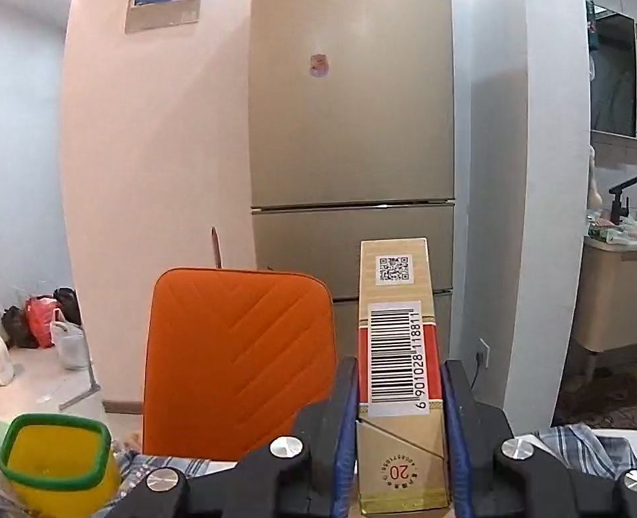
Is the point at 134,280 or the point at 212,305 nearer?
the point at 212,305

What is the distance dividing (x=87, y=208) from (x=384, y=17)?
132.4 cm

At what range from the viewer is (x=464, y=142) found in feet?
4.83

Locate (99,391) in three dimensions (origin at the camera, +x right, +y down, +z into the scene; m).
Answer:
(-1.204, 0.684, 1.894)

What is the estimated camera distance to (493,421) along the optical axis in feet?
0.27

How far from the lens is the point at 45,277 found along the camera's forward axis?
272.3 cm

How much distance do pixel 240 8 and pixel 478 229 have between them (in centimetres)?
124.2

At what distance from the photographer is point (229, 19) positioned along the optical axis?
1.33 meters

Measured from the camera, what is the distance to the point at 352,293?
41.70 inches

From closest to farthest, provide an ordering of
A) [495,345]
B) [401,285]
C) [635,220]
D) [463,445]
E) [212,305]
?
1. [463,445]
2. [401,285]
3. [212,305]
4. [495,345]
5. [635,220]

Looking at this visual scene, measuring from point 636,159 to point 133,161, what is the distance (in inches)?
86.58

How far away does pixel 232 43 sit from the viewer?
1354 millimetres

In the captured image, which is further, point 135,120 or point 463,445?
point 135,120

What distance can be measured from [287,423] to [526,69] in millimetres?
1112

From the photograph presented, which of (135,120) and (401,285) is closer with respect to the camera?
(401,285)

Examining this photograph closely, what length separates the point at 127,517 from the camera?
0.06m

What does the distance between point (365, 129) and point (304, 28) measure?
0.997ft

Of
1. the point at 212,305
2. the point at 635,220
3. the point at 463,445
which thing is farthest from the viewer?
the point at 635,220

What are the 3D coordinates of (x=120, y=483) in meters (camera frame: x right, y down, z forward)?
(-0.235, 0.244, 0.373)

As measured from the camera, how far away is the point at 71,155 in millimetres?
1440

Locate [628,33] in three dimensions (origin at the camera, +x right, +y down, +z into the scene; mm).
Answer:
(1334, -1054, 1244)

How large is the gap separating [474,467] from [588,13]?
151.5 centimetres

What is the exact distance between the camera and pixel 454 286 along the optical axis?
161.5 cm
